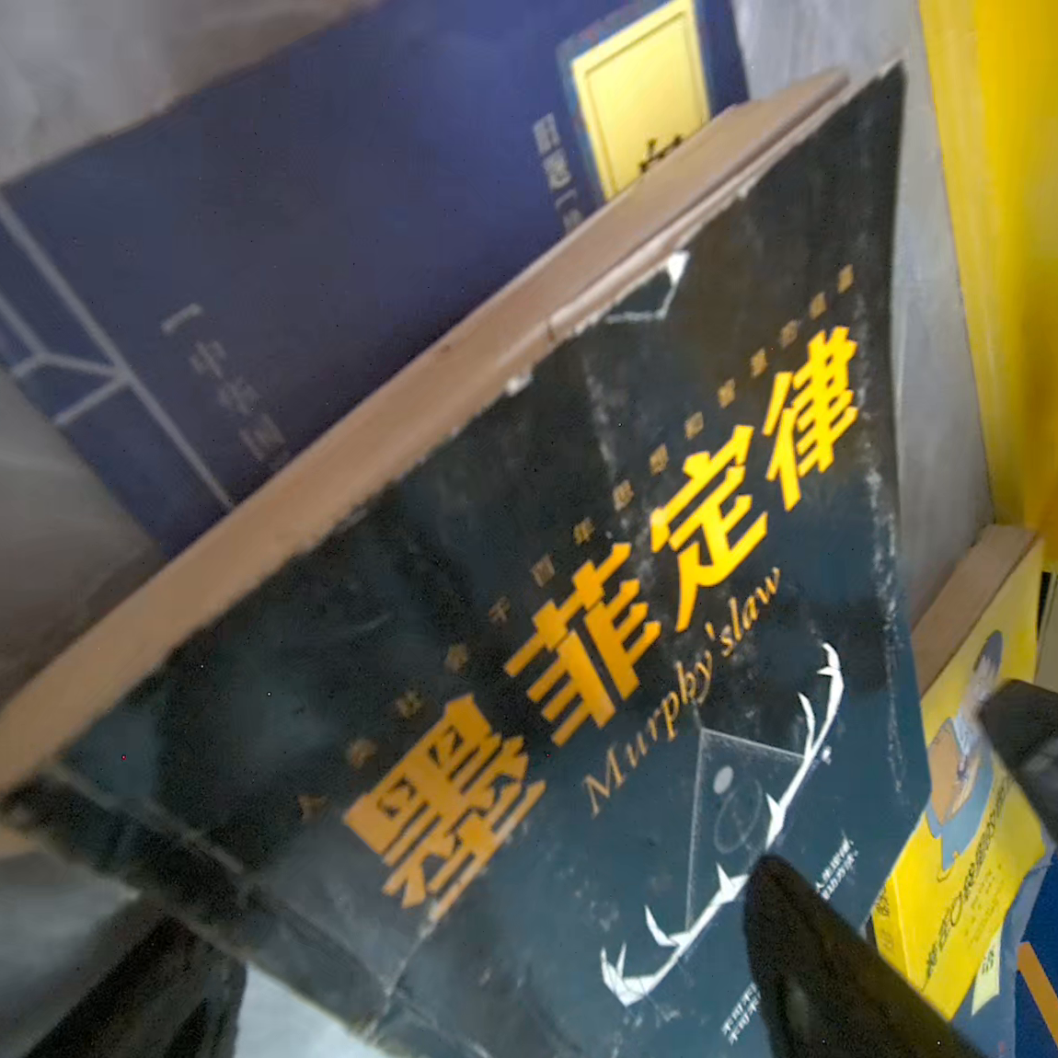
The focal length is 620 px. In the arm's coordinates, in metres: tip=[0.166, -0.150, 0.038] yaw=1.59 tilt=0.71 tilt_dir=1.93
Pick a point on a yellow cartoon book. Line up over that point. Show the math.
Yellow cartoon book: pixel (976, 845)
Going straight down, the gripper lands at: (488, 890)
Gap right in the image ≈ 0.304 m
Gap up in the image ≈ -0.141 m, ignoring height (the point only appears above the landing spot because of the viewpoint)
Image right, in the arm's axes = (cos(yaw), sin(yaw)) = (cos(1.59), sin(1.59)) = (-0.019, 1.000)
Image up, in the arm's axes = (-sin(yaw), cos(yaw)) = (-1.000, -0.019)
Move = gap right × image right + gap up × image up = 0.304 × (-0.019, 1.000) + (-0.141) × (-1.000, -0.019) = (0.135, 0.307) m
Goal = tip + move = (0.166, -0.150) + (0.135, 0.307) = (0.301, 0.157) m
Distance to move = √(0.135² + 0.307²) = 0.335 m
Lined up to begin with (within 0.02 m)? 0.335 ≥ 0.02, so no
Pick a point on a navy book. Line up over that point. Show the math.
Navy book: pixel (197, 285)
Going straight down, the gripper lands at: (488, 890)
Gap right in the image ≈ -0.026 m
Gap up in the image ≈ 0.083 m
Image right, in the arm's axes = (cos(yaw), sin(yaw)) = (cos(1.59), sin(1.59)) = (-0.019, 1.000)
Image up, in the arm's axes = (-sin(yaw), cos(yaw)) = (-1.000, -0.019)
Move = gap right × image right + gap up × image up = -0.026 × (-0.019, 1.000) + 0.083 × (-1.000, -0.019) = (-0.083, -0.028) m
Goal = tip + move = (0.166, -0.150) + (-0.083, -0.028) = (0.083, -0.178) m
Distance to move = √((-0.083)² + (-0.028)²) = 0.088 m
Lined up to begin with (within 0.02 m)? 0.088 ≥ 0.02, so no
